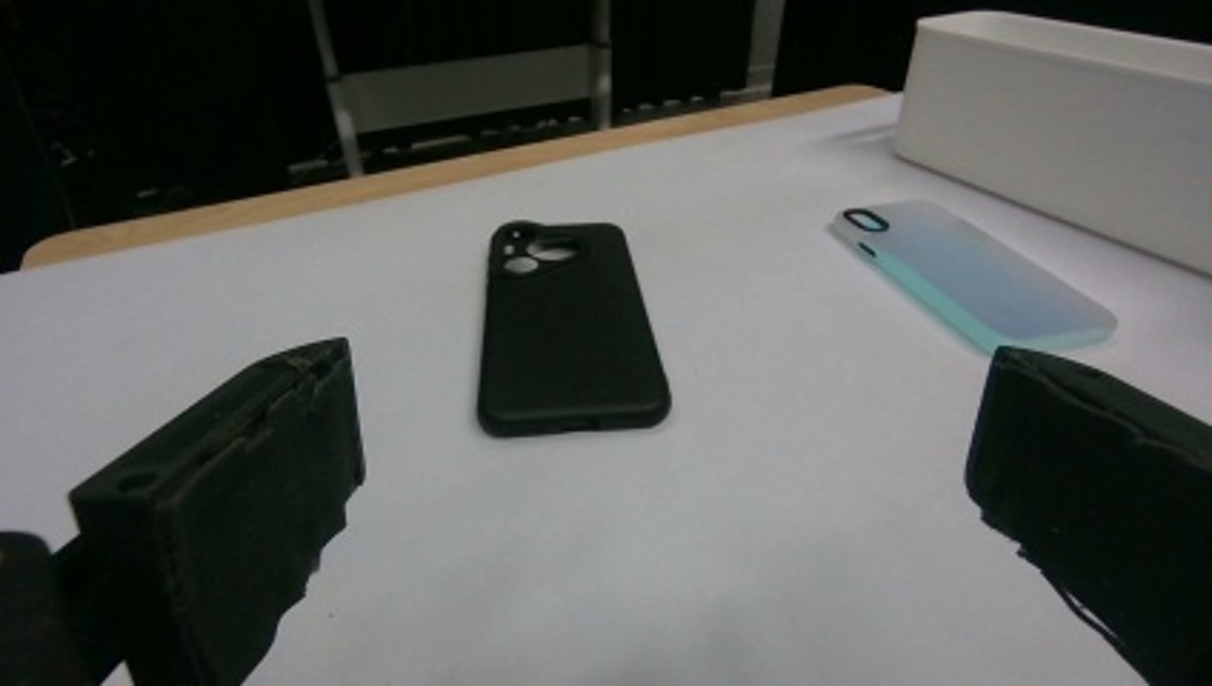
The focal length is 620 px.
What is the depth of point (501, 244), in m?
0.343
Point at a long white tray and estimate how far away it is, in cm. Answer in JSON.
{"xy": [1067, 130], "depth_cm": 37.4}
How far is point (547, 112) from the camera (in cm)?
187.6
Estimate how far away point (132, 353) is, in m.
0.283
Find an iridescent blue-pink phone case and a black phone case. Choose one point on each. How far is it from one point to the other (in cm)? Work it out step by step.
Iridescent blue-pink phone case: pixel (976, 272), depth ≈ 32.6 cm
Black phone case: pixel (567, 327), depth ≈ 28.4 cm
Difference across the image ≈ 21.5 cm
Depth difference = 32.6 - 28.4 = 4.2 cm
Straight-line distance = √(difference across the image² + depth difference²) = √(21.5² + 4.2²) = 21.9 cm
